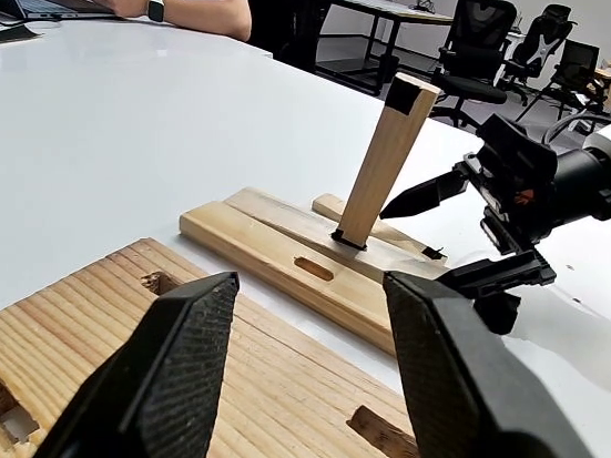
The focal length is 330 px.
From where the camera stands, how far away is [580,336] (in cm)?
26.1

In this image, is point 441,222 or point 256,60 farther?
point 256,60

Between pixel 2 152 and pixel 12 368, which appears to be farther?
pixel 2 152

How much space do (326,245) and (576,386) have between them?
0.20 m

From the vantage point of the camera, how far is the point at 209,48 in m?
0.78

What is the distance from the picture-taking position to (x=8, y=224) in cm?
24.8

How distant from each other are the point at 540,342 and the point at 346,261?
157mm

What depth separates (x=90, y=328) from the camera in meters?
0.16

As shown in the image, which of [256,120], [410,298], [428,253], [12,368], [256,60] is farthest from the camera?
[256,60]

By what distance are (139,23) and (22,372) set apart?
3.088 ft

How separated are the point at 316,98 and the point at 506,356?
0.63 m

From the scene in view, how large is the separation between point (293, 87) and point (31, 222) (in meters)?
0.52

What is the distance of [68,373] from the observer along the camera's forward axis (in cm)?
14.3

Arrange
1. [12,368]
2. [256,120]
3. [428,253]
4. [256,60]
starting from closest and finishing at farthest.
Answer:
[12,368]
[428,253]
[256,120]
[256,60]

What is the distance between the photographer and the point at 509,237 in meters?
0.24

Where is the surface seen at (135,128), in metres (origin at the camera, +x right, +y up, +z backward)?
(-0.201, 0.119, -0.410)

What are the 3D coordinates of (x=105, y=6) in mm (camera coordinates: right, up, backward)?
(-485, 538, -861)

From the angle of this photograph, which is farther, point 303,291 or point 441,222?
point 441,222

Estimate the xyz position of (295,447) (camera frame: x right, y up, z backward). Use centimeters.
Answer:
(-0.4, -9.2, -13.4)

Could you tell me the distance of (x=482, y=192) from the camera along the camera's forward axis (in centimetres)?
26.2

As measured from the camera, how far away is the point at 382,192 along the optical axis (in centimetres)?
24.1

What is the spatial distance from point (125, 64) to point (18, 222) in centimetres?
43.8

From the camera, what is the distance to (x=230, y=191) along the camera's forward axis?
338mm
